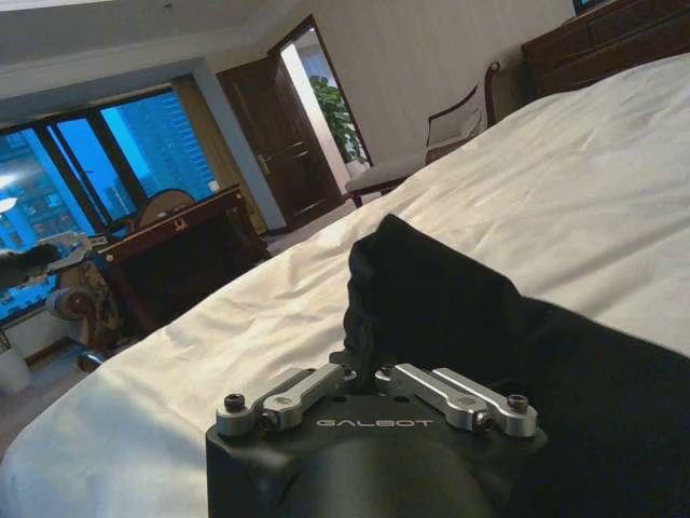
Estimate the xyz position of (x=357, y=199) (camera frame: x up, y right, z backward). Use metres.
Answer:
(0.621, 0.169, -4.142)

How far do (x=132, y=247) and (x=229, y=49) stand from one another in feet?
9.594

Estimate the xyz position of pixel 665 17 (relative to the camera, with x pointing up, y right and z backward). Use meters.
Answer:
(1.322, 1.757, -2.268)

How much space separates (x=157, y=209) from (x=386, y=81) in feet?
8.828

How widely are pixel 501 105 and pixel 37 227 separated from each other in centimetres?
431.4

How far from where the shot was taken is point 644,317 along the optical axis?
0.297m

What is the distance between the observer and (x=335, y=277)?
0.645 meters

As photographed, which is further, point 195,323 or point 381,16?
point 381,16

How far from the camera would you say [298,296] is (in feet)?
2.202

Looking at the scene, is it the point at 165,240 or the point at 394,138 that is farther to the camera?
the point at 394,138

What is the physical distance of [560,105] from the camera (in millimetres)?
1287

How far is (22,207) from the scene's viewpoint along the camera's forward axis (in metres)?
4.081

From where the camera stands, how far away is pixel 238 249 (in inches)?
144.47

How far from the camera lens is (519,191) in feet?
2.085

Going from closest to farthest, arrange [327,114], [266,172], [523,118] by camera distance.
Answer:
[523,118]
[266,172]
[327,114]

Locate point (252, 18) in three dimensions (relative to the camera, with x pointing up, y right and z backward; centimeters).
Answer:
(270.9, -97.0, -465.5)

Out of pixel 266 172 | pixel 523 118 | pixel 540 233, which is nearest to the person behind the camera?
pixel 540 233

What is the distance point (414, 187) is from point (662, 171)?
1.737ft

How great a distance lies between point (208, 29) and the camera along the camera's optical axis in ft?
14.280

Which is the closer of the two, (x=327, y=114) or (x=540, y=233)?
(x=540, y=233)

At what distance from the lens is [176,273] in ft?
10.849

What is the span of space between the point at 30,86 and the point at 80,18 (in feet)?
2.651

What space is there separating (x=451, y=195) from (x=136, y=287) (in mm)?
2816
